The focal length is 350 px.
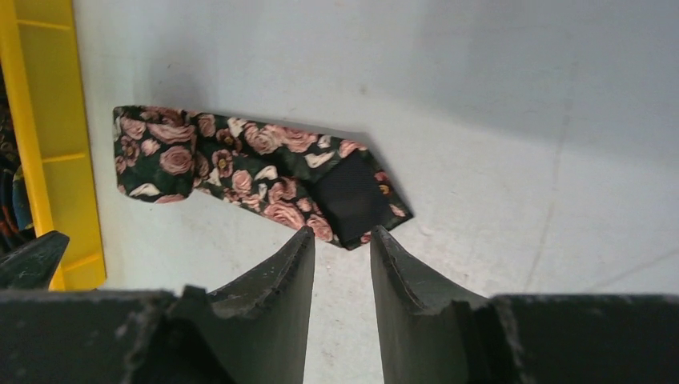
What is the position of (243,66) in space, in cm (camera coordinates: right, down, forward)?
(-7.2, -9.2, 25.1)

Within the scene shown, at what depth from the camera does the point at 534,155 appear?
18.0 centimetres

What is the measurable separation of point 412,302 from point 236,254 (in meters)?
0.261

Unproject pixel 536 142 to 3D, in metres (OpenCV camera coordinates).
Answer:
(0.101, -0.026, 0.178)

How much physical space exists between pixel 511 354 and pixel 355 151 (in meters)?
0.189

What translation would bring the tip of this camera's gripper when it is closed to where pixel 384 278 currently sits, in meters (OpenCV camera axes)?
(0.014, 0.010, -0.038)

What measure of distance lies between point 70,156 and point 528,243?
42.0cm

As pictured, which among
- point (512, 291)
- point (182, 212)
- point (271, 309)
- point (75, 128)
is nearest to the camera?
point (271, 309)

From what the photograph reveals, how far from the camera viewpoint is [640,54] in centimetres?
15.1

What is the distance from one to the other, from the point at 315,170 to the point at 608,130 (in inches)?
6.43

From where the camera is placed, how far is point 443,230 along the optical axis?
0.213 m

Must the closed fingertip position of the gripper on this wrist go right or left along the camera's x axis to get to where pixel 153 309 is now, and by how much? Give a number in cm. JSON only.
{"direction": "left", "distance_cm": 2.0}

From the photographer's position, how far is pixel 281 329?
0.087 m

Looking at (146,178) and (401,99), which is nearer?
(401,99)

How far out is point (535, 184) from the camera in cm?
18.3

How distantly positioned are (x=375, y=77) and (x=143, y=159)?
173 millimetres

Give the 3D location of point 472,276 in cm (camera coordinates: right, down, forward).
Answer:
(8.0, 5.2, 21.2)

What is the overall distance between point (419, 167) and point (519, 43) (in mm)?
83

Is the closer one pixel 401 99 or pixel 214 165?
pixel 401 99

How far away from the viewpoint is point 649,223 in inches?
6.48

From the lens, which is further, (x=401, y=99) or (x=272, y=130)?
(x=272, y=130)

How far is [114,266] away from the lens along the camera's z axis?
41.5 centimetres

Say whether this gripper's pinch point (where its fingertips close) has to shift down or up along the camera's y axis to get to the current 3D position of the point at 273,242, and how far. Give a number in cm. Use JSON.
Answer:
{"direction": "down", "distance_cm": 2.3}

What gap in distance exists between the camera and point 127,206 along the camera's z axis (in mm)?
369

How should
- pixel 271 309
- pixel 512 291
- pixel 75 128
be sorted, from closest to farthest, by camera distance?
pixel 271 309 < pixel 512 291 < pixel 75 128

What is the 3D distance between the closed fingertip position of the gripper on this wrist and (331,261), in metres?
0.115

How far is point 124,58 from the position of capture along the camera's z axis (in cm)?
31.1
